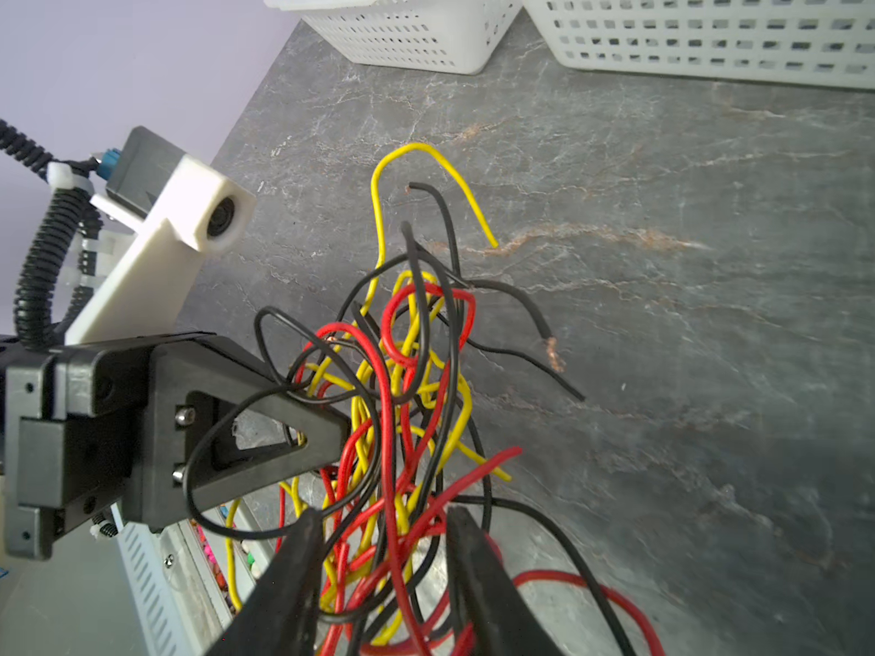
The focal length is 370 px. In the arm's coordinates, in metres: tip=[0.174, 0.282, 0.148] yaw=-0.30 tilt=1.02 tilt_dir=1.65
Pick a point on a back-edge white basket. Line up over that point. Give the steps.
Back-edge white basket: pixel (808, 42)
Spot straight below the gripper: (512, 515)
Offset right in the image ~ 0.169 m
Offset up in the image ~ 0.177 m
Image right, in the arm's axes = (cos(yaw), sin(yaw)) = (cos(-0.30), sin(-0.30)) = (0.955, -0.296)
Image up, in the arm's axes = (-sin(yaw), cos(yaw)) = (0.296, 0.955)
Move = offset right * image right + offset up * image up = 0.169 * (0.955, -0.296) + 0.177 * (0.296, 0.955) = (0.214, 0.119) m
Target = tip + move = (0.174, 0.282) + (0.214, 0.119) = (0.388, 0.401) m
Distance to move = sqrt(0.214**2 + 0.119**2) = 0.245 m
Lined up to begin with (within 0.02 m)? 0.245 >= 0.02, so no
